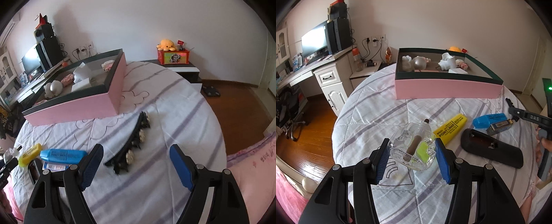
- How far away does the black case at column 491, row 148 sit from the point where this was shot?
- 123 millimetres
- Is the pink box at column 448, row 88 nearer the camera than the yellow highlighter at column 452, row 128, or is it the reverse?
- the yellow highlighter
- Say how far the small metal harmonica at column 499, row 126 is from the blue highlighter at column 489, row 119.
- 27 millimetres
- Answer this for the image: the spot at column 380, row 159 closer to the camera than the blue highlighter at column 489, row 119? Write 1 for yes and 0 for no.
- 1
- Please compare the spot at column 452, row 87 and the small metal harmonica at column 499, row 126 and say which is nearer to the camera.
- the small metal harmonica at column 499, row 126
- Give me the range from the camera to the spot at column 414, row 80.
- 189 millimetres
